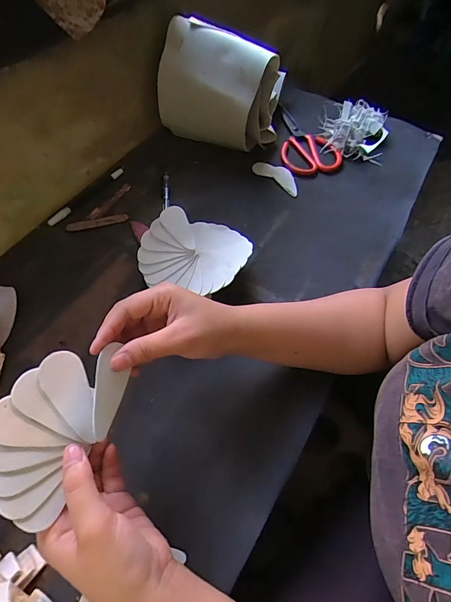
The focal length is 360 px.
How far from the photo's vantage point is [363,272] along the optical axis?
494 millimetres

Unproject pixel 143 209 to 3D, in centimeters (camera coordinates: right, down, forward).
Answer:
(-12.3, -13.8, 54.5)

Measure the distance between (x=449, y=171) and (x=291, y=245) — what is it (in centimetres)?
121.1

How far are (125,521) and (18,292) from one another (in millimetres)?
322

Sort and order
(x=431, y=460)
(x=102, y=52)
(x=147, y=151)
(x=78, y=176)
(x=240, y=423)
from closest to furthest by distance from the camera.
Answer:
(x=431, y=460) < (x=240, y=423) < (x=102, y=52) < (x=78, y=176) < (x=147, y=151)

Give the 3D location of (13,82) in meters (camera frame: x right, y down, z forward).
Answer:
(-0.239, -0.245, 0.408)

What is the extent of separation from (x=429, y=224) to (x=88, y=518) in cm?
131.7

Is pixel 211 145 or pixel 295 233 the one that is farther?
pixel 211 145

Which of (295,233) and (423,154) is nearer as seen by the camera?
(295,233)

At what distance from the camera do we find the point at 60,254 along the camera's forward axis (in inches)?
19.37

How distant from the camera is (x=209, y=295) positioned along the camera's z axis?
41.9 centimetres

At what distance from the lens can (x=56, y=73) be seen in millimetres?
451

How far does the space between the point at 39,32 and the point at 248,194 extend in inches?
12.93

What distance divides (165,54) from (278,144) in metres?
0.228

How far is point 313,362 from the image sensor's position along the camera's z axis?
1.222 feet

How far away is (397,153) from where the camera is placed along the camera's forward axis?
2.120 feet

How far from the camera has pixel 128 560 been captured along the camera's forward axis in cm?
22.6

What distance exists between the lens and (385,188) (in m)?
0.604

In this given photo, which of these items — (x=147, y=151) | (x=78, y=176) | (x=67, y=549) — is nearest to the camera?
(x=67, y=549)

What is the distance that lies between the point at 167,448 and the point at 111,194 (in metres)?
0.387

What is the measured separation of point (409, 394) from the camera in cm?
30.0

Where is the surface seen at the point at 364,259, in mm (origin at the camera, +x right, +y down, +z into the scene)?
(194, -58, 506)

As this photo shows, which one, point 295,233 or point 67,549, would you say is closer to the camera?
point 67,549
